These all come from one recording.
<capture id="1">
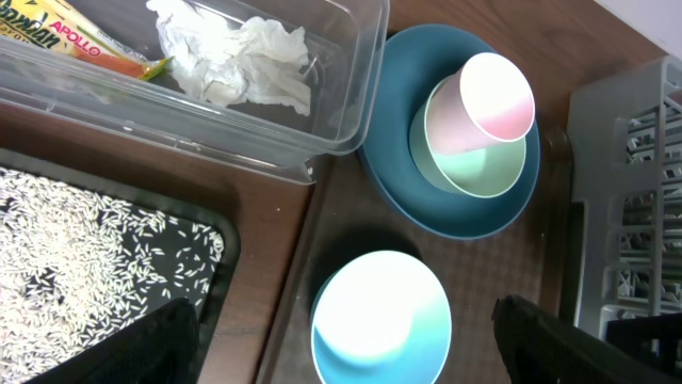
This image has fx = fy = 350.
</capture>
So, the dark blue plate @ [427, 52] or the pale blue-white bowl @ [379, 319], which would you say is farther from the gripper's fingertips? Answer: the dark blue plate
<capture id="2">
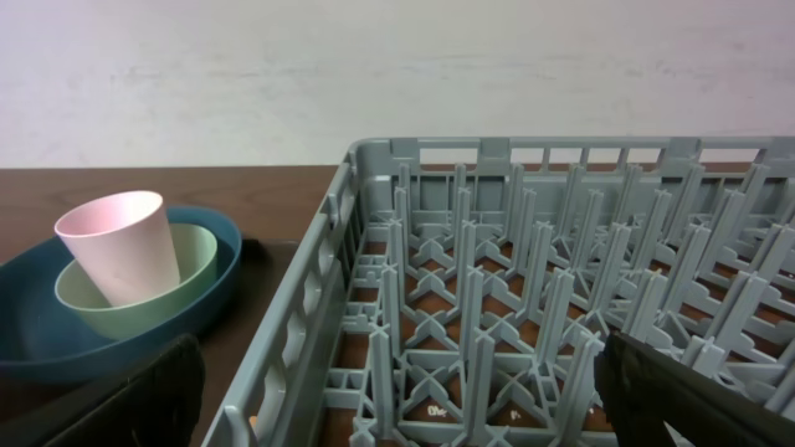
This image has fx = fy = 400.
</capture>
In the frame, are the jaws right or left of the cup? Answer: right
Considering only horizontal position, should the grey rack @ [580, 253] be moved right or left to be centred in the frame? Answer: left
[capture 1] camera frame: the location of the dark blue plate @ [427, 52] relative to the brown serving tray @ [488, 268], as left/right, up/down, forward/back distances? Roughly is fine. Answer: left by 7 centimetres, up by 22 centimetres, back by 3 centimetres
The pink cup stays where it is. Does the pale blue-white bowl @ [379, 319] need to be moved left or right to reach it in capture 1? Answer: right
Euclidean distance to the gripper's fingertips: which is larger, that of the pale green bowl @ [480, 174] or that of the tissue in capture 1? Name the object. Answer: the pale green bowl
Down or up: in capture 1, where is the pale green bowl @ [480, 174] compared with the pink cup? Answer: down
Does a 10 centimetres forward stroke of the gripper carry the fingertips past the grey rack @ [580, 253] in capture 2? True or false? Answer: false
